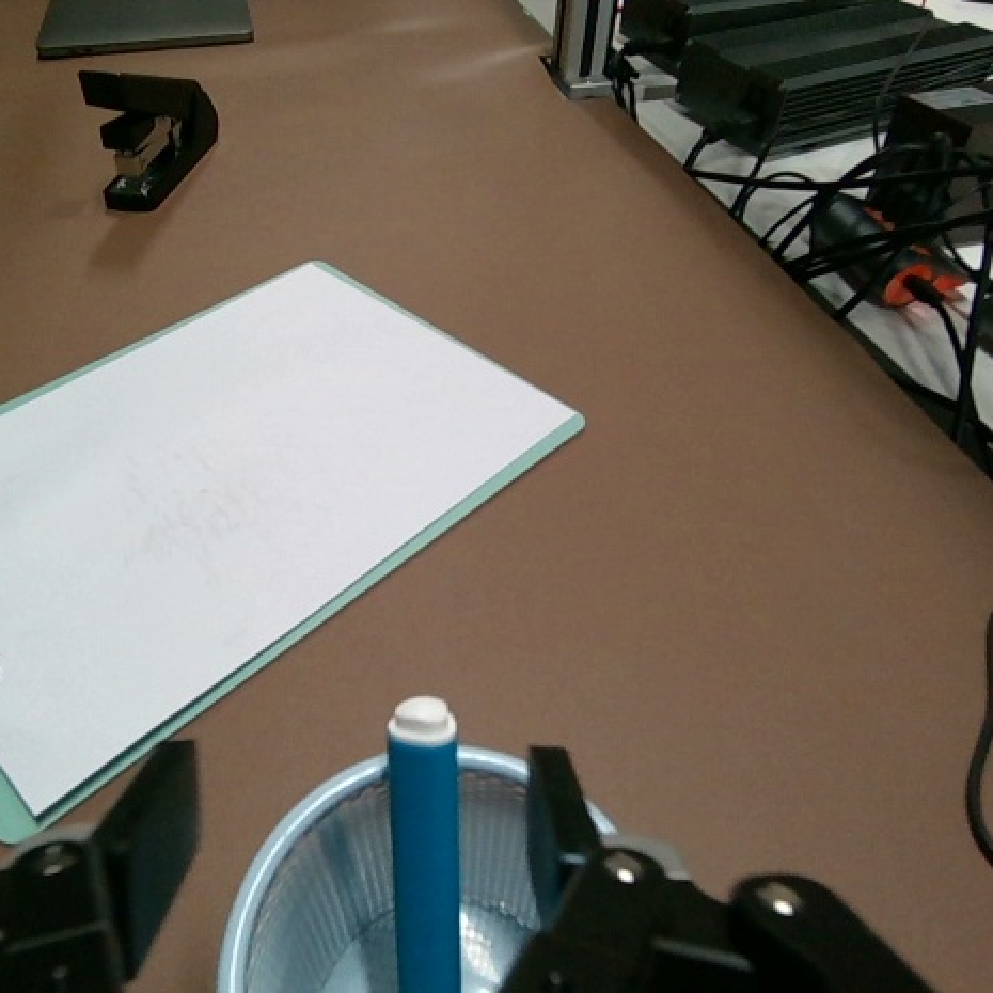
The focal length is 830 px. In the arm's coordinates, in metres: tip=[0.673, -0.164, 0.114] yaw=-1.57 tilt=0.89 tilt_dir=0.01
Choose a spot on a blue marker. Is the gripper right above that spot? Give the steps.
Blue marker: at (423, 748)
Going straight down, the gripper lands at: (383, 902)
Error right in the picture ≈ 0.011 m
Error up in the picture ≈ 0.008 m
Picture right, in the arm's axes = (cos(yaw), sin(yaw)) = (cos(-1.57), sin(-1.57)) = (0.001, -1.000)
Picture up, in the arm's axes = (-sin(yaw), cos(yaw)) = (1.000, 0.001)
Move = error right · picture right + error up · picture up = 0.011 · (0.001, -1.000) + 0.008 · (1.000, 0.001) = (0.008, -0.011) m
New position = tip + move = (0.673, -0.164) + (0.008, -0.011) = (0.681, -0.175) m
Distance to move = √(0.008² + (-0.011)²) = 0.014 m
Lined up (within 0.02 m)? 0.014 < 0.02, so yes
